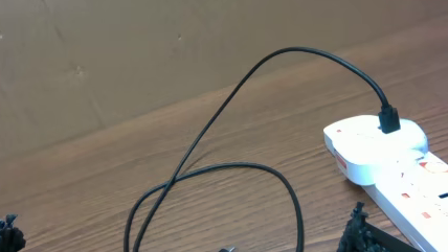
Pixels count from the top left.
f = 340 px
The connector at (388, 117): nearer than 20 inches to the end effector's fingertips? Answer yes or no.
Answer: Yes.
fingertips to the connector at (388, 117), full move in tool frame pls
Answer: 7.0 inches right / 2.1 inches down / 7.4 inches forward.
